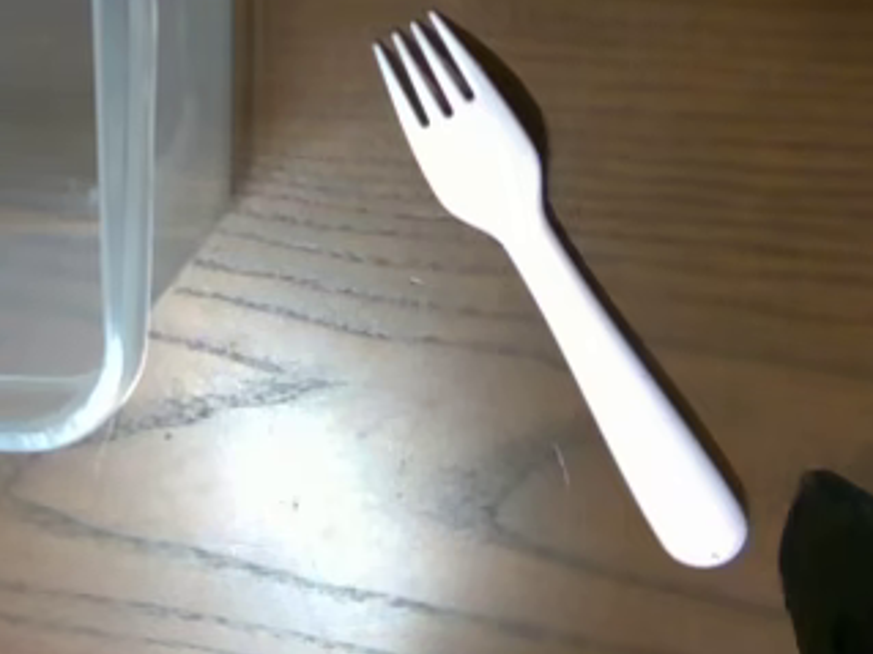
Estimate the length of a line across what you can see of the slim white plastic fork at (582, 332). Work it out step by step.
Actual size ≈ 15.7 cm
Opposite edges: (408, 42), (720, 562)
Size in the image = √((720 - 408)² + (562 - 42)²) = 606 px
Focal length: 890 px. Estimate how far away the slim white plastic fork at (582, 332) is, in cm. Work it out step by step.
Depth = focal length · actual size / size in the image = 890 · 15.7 / 606 = 23.1 cm
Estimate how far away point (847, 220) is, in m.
0.212
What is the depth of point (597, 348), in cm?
22.4
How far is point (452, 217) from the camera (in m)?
0.224
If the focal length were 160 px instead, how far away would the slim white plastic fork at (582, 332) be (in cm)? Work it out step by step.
Depth = focal length · actual size / size in the image = 160 · 15.7 / 606 = 4.1 cm
